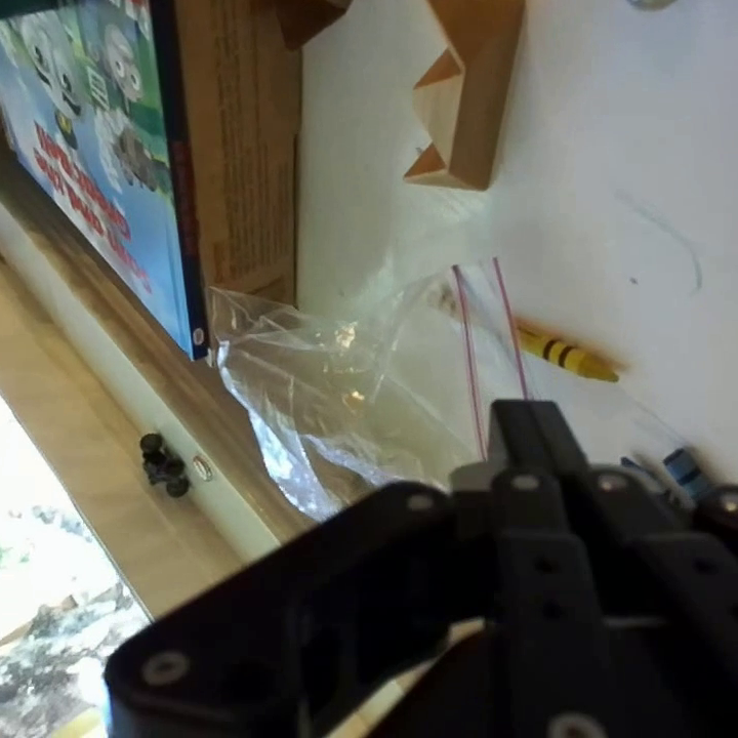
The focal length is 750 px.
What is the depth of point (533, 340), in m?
0.27
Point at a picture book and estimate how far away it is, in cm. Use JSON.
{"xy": [103, 154], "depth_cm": 34.3}
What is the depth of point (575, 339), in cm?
25.6
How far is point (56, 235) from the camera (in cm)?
50.4
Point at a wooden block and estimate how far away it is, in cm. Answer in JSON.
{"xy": [477, 114], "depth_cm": 22.6}
